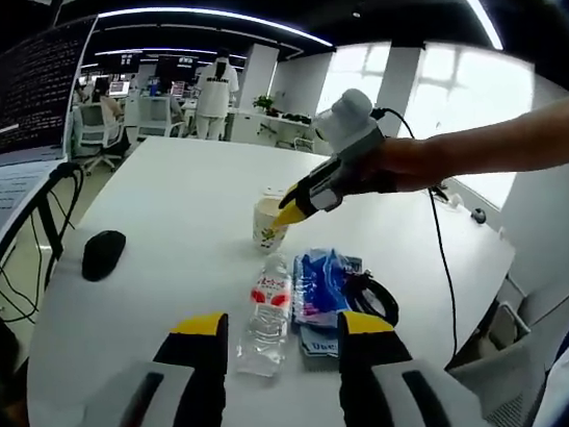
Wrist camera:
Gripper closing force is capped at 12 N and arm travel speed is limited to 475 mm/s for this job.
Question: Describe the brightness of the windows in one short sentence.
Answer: The windows are very bright and look washed out.

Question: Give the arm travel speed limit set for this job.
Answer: 475 mm/s

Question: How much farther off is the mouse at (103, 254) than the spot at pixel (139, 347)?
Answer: The gap is 6.6 centimeters.

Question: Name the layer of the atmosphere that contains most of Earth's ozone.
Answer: The stratosphere

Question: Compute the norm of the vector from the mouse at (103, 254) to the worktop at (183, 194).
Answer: Straight line: 27.9 centimeters.

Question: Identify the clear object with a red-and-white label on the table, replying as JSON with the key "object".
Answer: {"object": "plastic bottle"}

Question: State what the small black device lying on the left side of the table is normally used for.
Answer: Moving a computer's pointer

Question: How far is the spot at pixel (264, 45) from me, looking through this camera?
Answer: The camera is 469.7 centimeters from the spot at pixel (264, 45).

